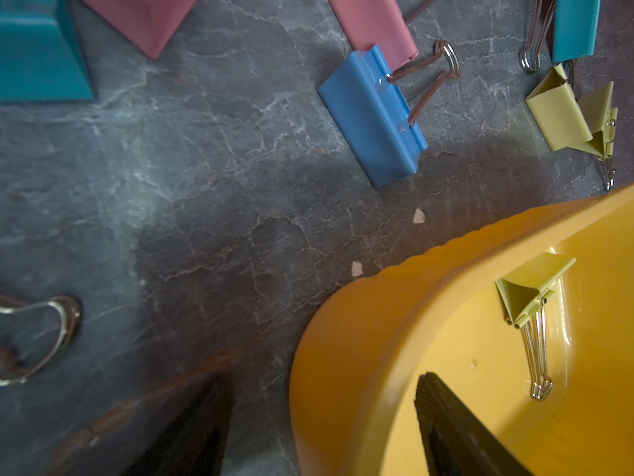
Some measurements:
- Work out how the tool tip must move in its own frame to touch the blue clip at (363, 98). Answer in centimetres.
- 1.5cm to the right, then 8.6cm up, then 5.6cm forward
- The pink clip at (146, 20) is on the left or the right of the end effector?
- left
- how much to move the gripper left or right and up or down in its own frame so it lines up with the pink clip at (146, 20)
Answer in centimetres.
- 5.3cm to the left, then 10.6cm up
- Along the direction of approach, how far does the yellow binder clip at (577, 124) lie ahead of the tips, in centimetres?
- around 14.7cm
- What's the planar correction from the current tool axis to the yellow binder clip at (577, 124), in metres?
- 0.186m to the right, then 0.068m up
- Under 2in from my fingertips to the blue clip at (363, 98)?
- no
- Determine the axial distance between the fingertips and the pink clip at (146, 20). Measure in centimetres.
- around 3.5cm
